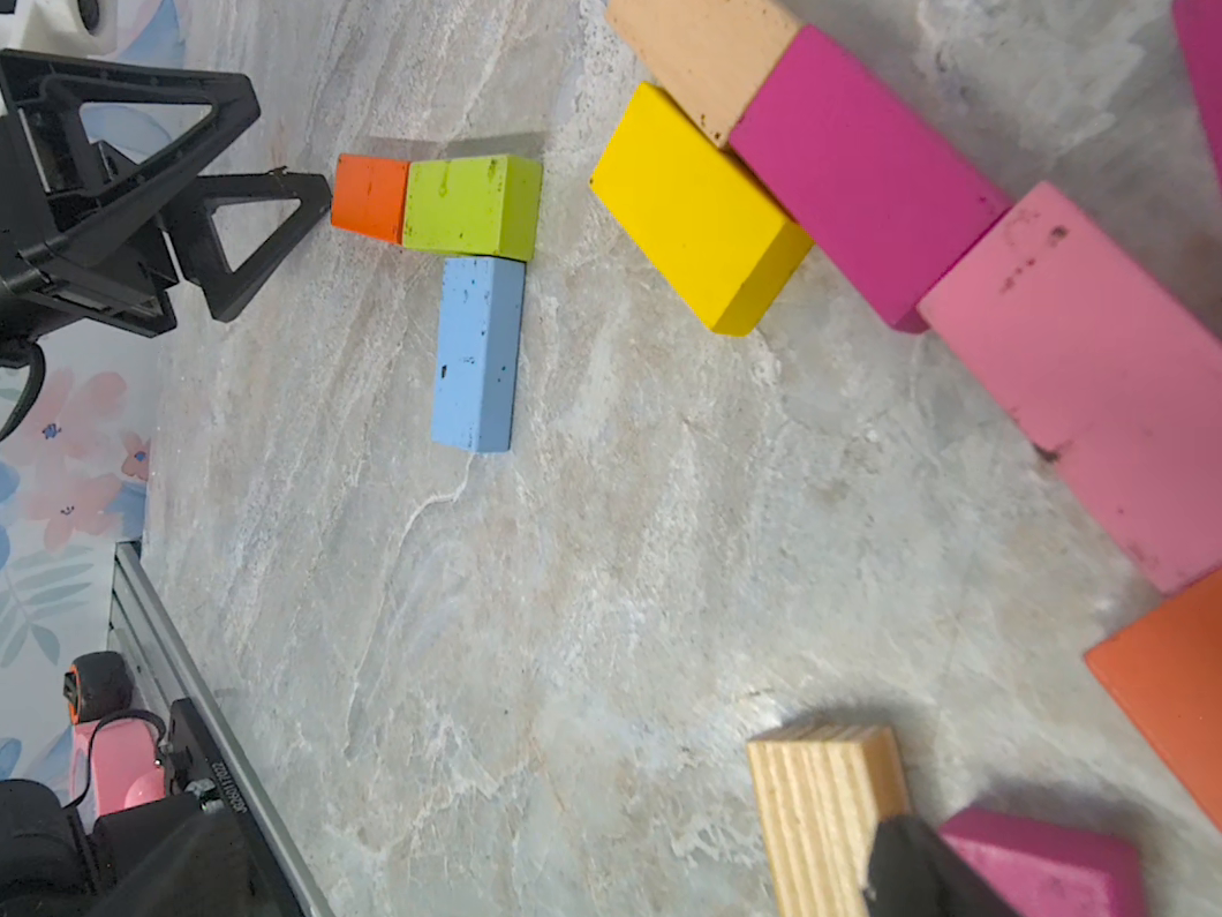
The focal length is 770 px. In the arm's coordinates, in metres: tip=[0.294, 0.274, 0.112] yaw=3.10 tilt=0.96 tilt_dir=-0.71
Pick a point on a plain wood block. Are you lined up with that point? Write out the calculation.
Plain wood block: at (820, 874)
Where the gripper would land, going straight down: (929, 703)
Offset right in the picture ≈ -0.019 m
Offset up in the picture ≈ -0.035 m
Picture right, in the arm's axes = (cos(yaw), sin(yaw)) = (cos(3.10), sin(3.10)) = (-0.999, 0.042)
Picture up, in the arm's axes = (-sin(yaw), cos(yaw)) = (-0.042, -0.999)
Move = offset right · picture right + offset up · picture up = -0.019 · (-0.999, 0.042) + (-0.035) · (-0.042, -0.999) = (0.020, 0.034) m
Goal = tip + move = (0.294, 0.274) + (0.020, 0.034) = (0.314, 0.308) m
Distance to move = √(0.020² + 0.034²) = 0.039 m
Lined up (within 0.02 m)? 0.039 ≥ 0.02, so no
